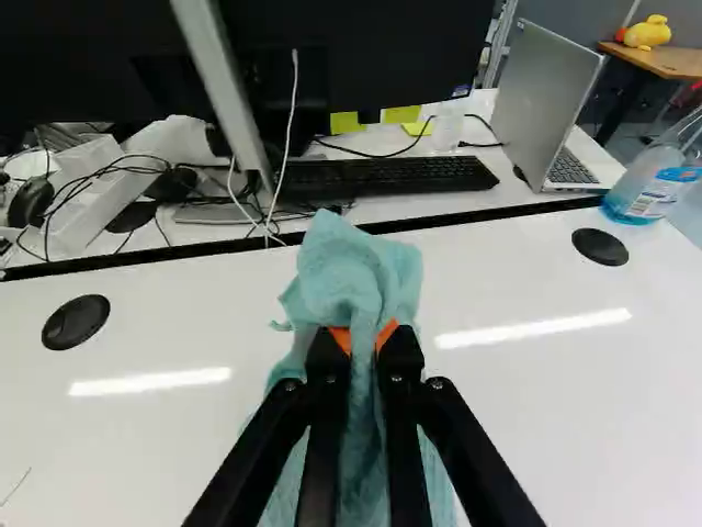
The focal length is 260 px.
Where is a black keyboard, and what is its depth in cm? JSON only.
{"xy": [384, 177], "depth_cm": 51.6}
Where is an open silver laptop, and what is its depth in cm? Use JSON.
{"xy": [553, 110], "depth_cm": 45.9}
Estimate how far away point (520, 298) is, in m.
0.385
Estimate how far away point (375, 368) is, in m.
0.133
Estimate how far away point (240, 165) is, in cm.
41.5
